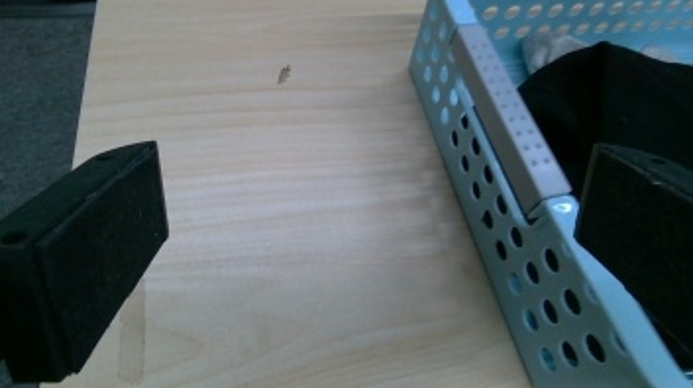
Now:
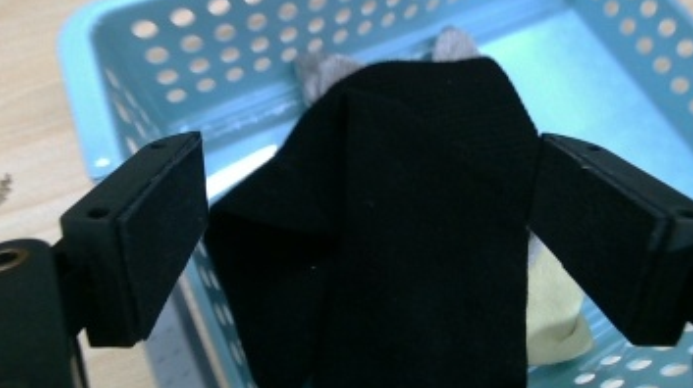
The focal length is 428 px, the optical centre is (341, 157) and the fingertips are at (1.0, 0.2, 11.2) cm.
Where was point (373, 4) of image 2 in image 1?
[600, 7]
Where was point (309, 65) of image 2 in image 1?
[541, 40]
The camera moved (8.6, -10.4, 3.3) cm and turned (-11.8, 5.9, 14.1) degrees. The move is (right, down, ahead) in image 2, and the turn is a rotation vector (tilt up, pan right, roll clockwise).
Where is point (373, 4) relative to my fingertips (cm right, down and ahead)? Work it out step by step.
Same point in image 1: (600, 7)
Lens distortion: small
With the camera's turn undone = (600, 7) rotated by (11.8, -5.9, -14.1) degrees = (512, -149)
Shift in y = -149 - 4 = -153 px
Pixels from centre = -149 - 157 = -306 px
Depth = (focal length * move down - pixels from centre * move ahead) / shift = (428 * (-10.4) - (-306) * 3.3) / (-153) = (-4451.2 - (-1009.8)) / (-153) = -3441.4 / (-153) = 22.5 cm
Right of the camera = (x - centre x) * depth / focal length = (373 - 341) * 22.5 / 428 = 1.7 cm
Down from the camera = (y - centre y) * depth / focal length = (4 - 157) * 22.5 / 428 = -8.0 cm
From the fingertips = (right, down, depth) - fingertips = (1.7, -8.0, 22.5) - (1.0, 0.2, 11.2) = (0.7, -8.2, 11.3) cm
Would closing now pinch that exact spot? no
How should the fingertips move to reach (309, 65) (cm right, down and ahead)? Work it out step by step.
Same point in image 1: (541, 40)
Lens distortion: small
With the camera's turn undone = (541, 40) rotated by (11.8, -5.9, -14.1) degrees = (459, -98)
Shift in y = -98 - 65 = -163 px
Pixels from centre = -98 - 157 = -255 px
Depth = (focal length * move down - pixels from centre * move ahead) / shift = (428 * (-10.4) - (-255) * 3.3) / (-163) = (-4451.2 - (-841.5)) / (-163) = -3609.7 / (-163) = 22.1 cm
Right of the camera = (x - centre x) * depth / focal length = (309 - 341) * 22.1 / 428 = -1.7 cm
Down from the camera = (y - centre y) * depth / focal length = (65 - 157) * 22.1 / 428 = -4.8 cm
From the fingertips = (right, down, depth) - fingertips = (-1.7, -4.8, 22.1) - (1.0, 0.2, 11.2) = (-2.7, -5.0, 10.9) cm
Would closing now pinch that exact spot? no
